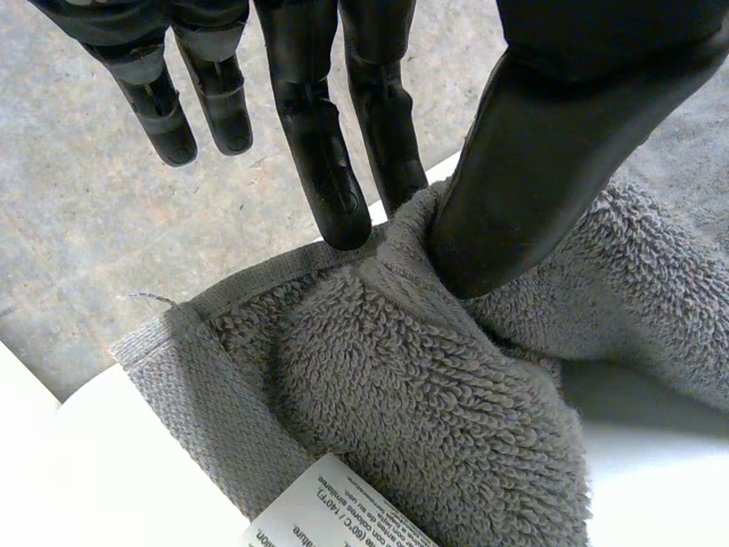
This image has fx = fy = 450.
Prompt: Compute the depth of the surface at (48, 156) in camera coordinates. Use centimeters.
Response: 56.4 centimeters.

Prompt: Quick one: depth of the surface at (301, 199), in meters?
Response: 0.687 meters.

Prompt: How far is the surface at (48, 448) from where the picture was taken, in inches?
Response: 19.1 inches.

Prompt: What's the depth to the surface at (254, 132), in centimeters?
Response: 64.2 centimeters.

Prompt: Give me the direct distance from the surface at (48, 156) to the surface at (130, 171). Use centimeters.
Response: 9.4 centimeters.

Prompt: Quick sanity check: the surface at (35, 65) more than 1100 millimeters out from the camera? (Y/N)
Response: N.

